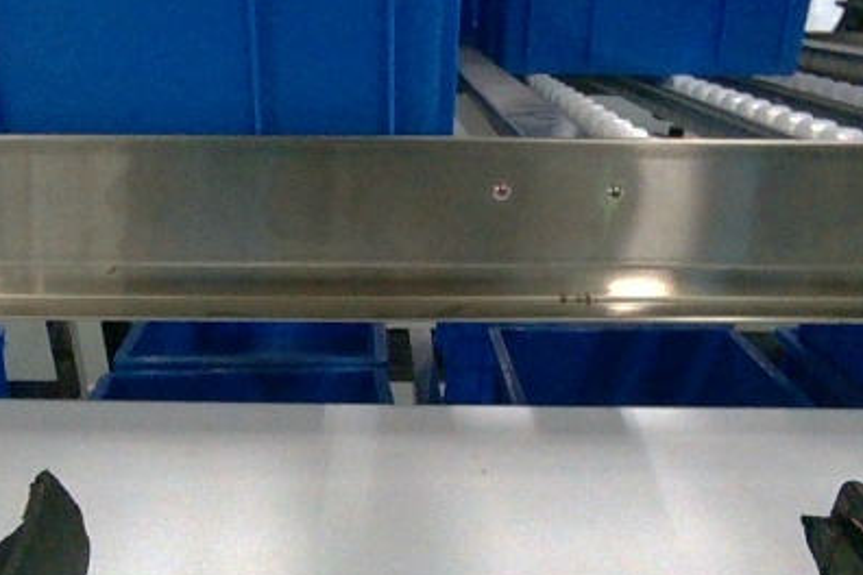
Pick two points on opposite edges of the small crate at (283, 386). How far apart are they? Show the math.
Physical size ≈ 35.0 cm
Edge pixels: (96, 386), (389, 386)
Size in the image = 389 - 96 = 293 px
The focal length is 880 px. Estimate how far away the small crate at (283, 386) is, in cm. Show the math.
Depth = focal length · physical size / size in the image = 880 · 35.0 / 293 = 105.1 cm
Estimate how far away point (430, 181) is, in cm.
44.2
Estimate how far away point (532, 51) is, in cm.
92.5
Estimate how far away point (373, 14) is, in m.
0.42
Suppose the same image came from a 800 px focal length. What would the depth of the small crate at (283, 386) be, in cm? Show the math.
Depth = focal length · physical size / size in the image = 800 · 35.0 / 293 = 95.6 cm
